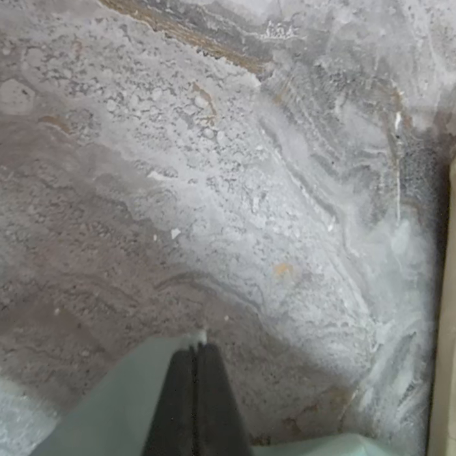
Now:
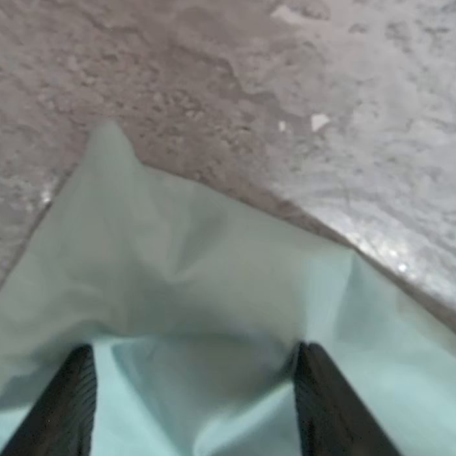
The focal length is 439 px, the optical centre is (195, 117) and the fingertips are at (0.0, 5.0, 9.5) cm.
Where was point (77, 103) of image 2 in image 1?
[31, 234]
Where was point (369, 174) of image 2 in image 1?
[203, 261]
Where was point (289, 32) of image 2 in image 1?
[157, 184]
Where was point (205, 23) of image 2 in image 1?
[112, 182]
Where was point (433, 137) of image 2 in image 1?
[234, 236]
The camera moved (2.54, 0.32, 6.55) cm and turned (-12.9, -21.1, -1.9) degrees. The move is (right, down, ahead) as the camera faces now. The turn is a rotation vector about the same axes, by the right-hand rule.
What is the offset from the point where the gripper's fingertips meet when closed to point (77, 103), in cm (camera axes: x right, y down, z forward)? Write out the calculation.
Same point in image 1: (31, 234)
Lens distortion: small
Corrected for the turn = (31, 234) rotated by (12.9, 21.1, 1.9) degrees = (201, 125)
Parallax in x = 201 - 77 = 124 px
Pixels from centre = 201 - 195 = 6 px
Depth = (focal length * move right - pixels from centre * move ahead) / parallax = (439 * 2.54 - 6 * 6.55) / 124 = (1115.06 - 39.3) / 124 = 1075.76 / 124 = 8.7 cm
Right of the camera = (x - centre x) * depth / focal length = (77 - 195) * 8.7 / 439 = -2.3 cm
Down from the camera = (y - centre y) * depth / focal length = (103 - 117) * 8.7 / 439 = -0.3 cm
Offset = (right, down, depth) - fingertips = (-2.3, -0.3, 8.7) - (0.0, 5.0, 9.5) = (-2.3, -5.3, -0.8) cm
Between the fingers? no
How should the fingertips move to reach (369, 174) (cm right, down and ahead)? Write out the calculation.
Same point in image 1: (203, 261)
Lens distortion: small
Corrected for the turn = (203, 261) rotated by (12.9, 21.1, 1.9) degrees = (366, 166)
Parallax in y = 166 - 174 = -8 px, too small to triangulate
Depth by eye ~ 9.4 cm
Right of the camera = (x - centre x) * depth / focal length = (369 - 195) * 9.4 / 439 = 3.7 cm
Down from the camera = (y - centre y) * depth / focal length = (174 - 117) * 9.4 / 439 = 1.2 cm
Offset = (right, down, depth) - fingertips = (3.7, 1.2, 9.4) - (0.0, 5.0, 9.5) = (3.7, -3.8, -0.1) cm
Between the fingers? no
